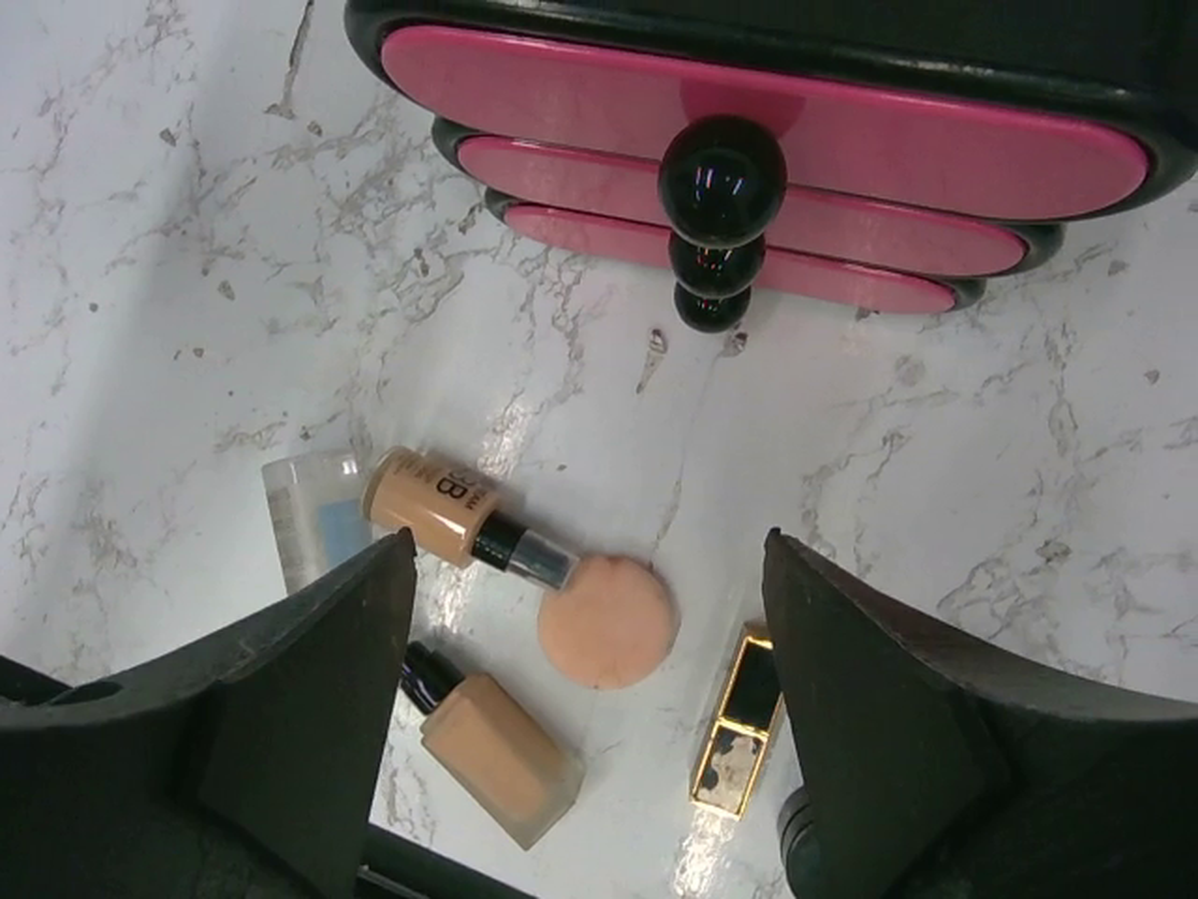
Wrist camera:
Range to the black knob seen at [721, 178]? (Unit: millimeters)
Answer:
167 mm
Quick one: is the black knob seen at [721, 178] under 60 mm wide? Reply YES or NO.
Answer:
YES
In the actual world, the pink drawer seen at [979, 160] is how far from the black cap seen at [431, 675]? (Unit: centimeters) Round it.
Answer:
28 cm
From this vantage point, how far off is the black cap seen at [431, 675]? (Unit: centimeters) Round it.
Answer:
32 cm
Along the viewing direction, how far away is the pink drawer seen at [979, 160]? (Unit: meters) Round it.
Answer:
0.16 m
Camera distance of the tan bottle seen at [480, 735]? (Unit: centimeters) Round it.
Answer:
31 cm
